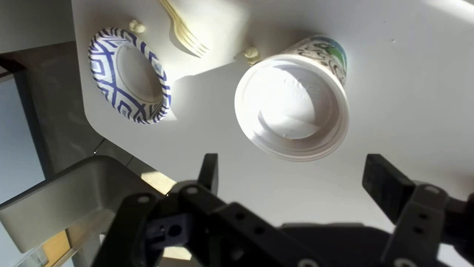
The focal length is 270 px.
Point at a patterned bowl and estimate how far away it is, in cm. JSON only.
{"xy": [130, 79], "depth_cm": 45.3}
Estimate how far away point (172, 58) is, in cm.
39.4
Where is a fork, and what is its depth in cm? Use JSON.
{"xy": [188, 40], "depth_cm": 35.2}
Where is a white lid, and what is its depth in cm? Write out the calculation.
Location: (291, 108)
Edges: (235, 107), (347, 107)
Span in the image = 347 - 235 = 112 px
True span ≈ 8.9 cm
Depth = focal length * true span / span in the image = 270 * 8.9 / 112 = 21.5 cm
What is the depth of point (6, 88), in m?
1.967
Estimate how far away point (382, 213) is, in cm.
38.1
